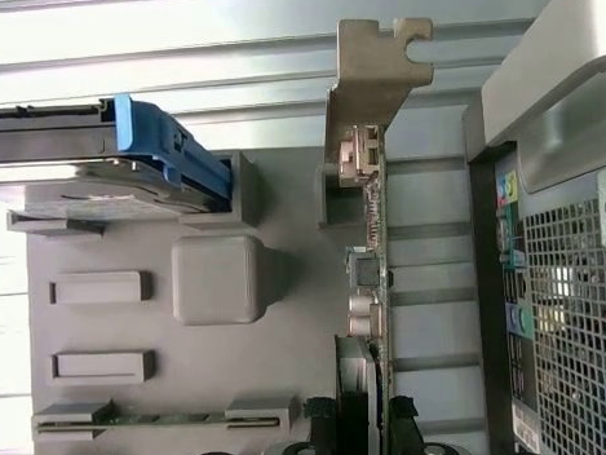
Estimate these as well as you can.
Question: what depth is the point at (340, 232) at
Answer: 305 millimetres

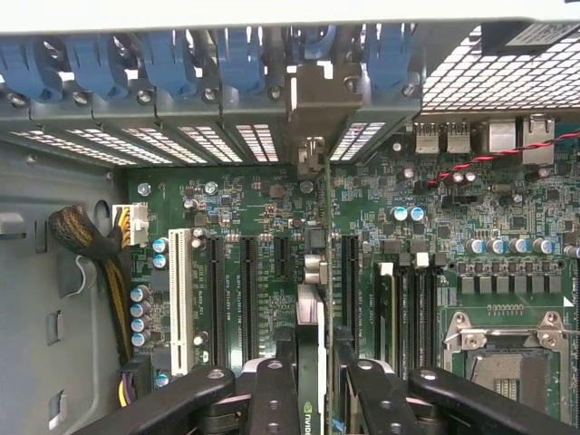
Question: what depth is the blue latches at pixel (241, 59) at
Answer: 95 millimetres

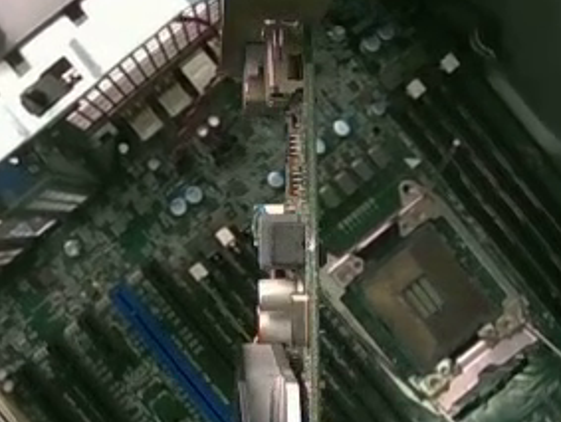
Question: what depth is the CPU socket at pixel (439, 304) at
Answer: 389 millimetres

